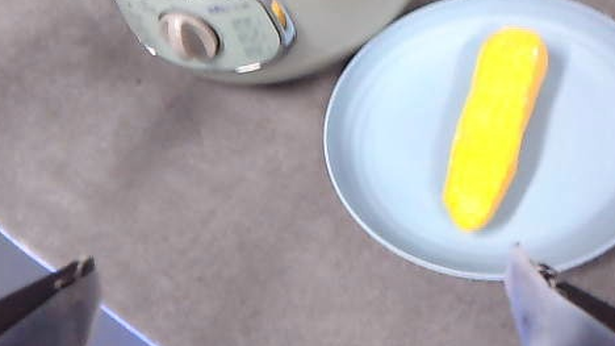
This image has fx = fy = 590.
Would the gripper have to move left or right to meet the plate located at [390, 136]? Right
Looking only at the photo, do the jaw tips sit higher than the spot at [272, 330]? Yes
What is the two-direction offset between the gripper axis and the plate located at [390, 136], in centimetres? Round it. Right 5 cm; down 5 cm
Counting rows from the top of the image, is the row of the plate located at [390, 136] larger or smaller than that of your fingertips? Smaller
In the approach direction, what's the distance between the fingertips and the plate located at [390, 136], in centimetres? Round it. About 25 cm
